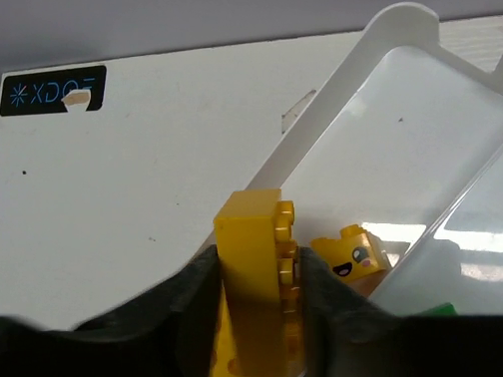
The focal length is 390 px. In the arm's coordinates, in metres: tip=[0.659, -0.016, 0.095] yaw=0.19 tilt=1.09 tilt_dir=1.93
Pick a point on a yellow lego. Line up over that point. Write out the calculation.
Yellow lego: at (353, 256)
Spot straight below the gripper: (259, 255)
Gap right in the image ≈ 0.031 m
Gap up in the image ≈ 0.001 m
Image right, in the arm's axes = (cos(yaw), sin(yaw)) = (cos(0.19), sin(0.19)) = (0.982, 0.189)
Image up, in the arm's axes = (-sin(yaw), cos(yaw)) = (-0.189, 0.982)
Move = gap right × image right + gap up × image up = 0.031 × (0.982, 0.189) + 0.001 × (-0.189, 0.982) = (0.030, 0.007) m
New position = tip + move = (0.659, -0.016) + (0.030, 0.007) = (0.689, -0.009) m
Distance to move = √(0.030² + 0.007²) = 0.031 m
Lined up before moving (within 0.02 m)? 0.031 ≥ 0.02, so no
